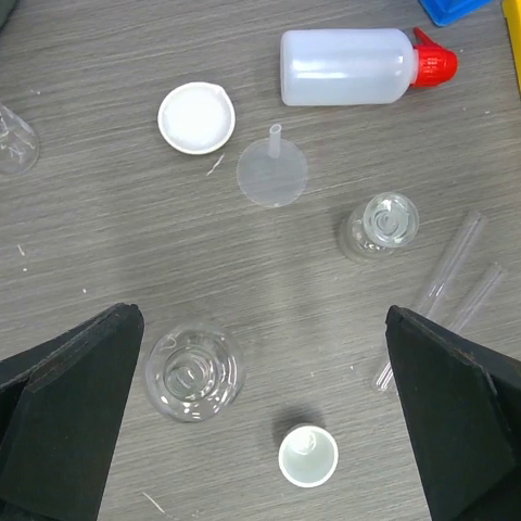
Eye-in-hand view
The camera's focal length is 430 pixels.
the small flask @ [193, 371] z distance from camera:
31 cm.
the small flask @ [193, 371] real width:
7 cm.
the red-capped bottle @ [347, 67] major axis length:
15 cm.
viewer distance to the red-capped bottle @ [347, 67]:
34 cm.
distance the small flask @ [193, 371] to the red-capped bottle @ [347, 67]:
27 cm.
